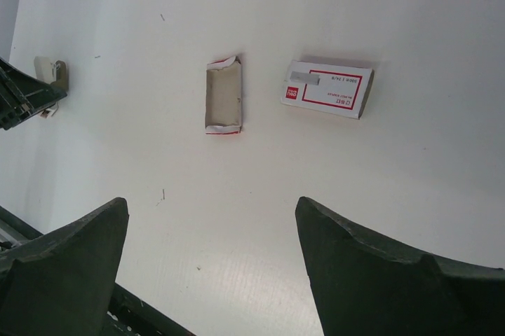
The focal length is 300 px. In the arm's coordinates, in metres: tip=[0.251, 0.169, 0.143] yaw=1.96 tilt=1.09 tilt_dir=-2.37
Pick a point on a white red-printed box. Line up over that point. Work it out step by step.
White red-printed box: pixel (325, 87)
Going straight down, the gripper lands at: (304, 197)
Error right in the image ≈ 0.024 m
Error up in the image ≈ 0.090 m
Image right, in the arm's axes = (cos(yaw), sin(yaw)) = (cos(1.96), sin(1.96)) = (-0.379, 0.925)
Image up, in the arm's axes = (-sin(yaw), cos(yaw)) = (-0.925, -0.379)
Move = error right × image right + error up × image up = 0.024 × (-0.379, 0.925) + 0.090 × (-0.925, -0.379) = (-0.092, -0.012) m
Target = tip + move = (0.251, 0.169) + (-0.092, -0.012) = (0.159, 0.157) m
Distance to move = √((-0.092)² + (-0.012)²) = 0.093 m
Lined up before moving (within 0.02 m)? 0.093 ≥ 0.02, so no
